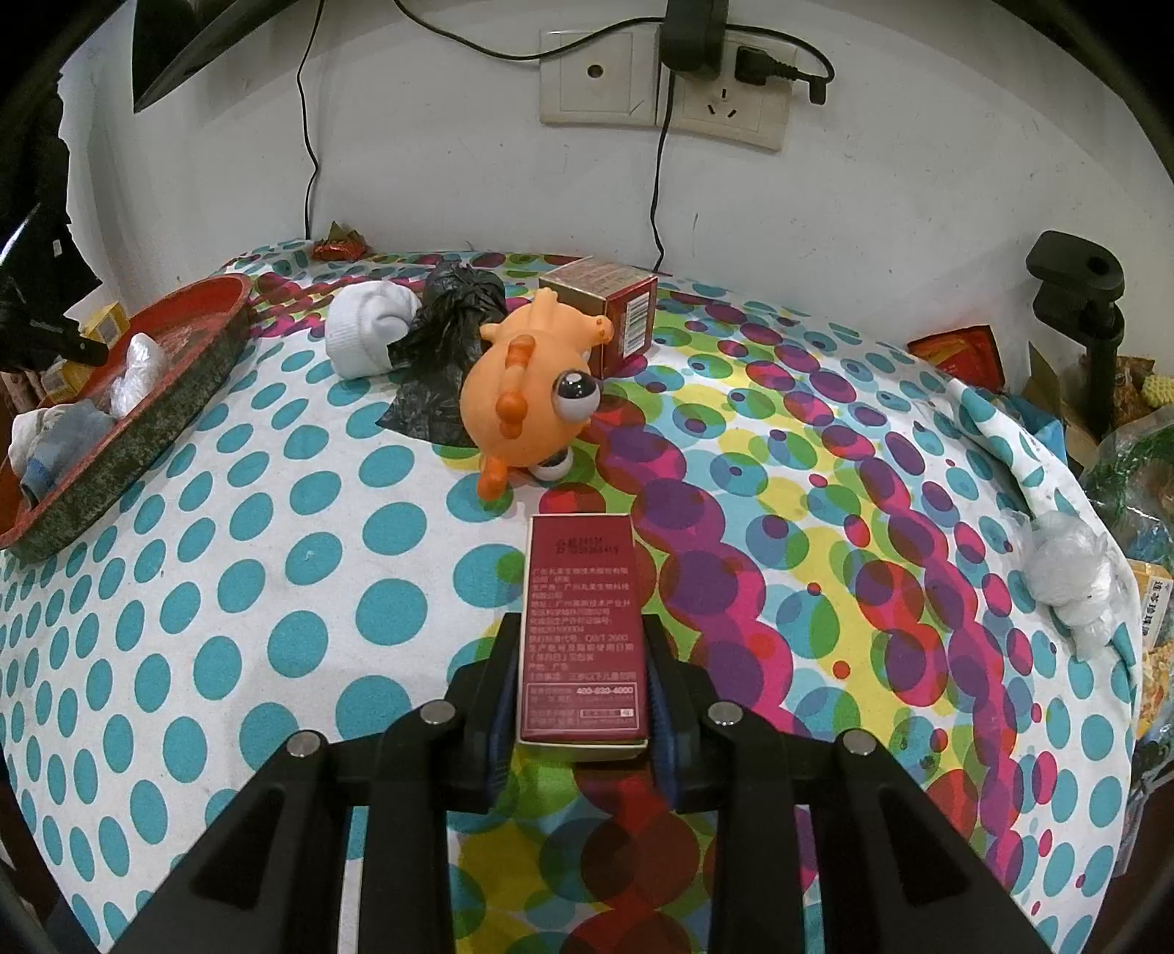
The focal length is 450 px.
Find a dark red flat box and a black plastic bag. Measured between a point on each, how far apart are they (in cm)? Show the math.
Dark red flat box: pixel (580, 624), depth ≈ 10.2 cm
Black plastic bag: pixel (448, 323), depth ≈ 18.7 cm
Difference across the image ≈ 12.5 cm
Depth difference = 18.7 - 10.2 = 8.5 cm
Straight-line distance = √(difference across the image² + depth difference²) = √(12.5² + 8.5²) = 15.1 cm
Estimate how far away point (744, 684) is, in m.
0.119
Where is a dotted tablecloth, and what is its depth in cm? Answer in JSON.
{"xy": [257, 588], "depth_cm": 13.5}
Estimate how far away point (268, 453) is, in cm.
18.0
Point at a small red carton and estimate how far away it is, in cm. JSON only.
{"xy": [606, 309], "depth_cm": 18.3}
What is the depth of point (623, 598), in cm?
10.6
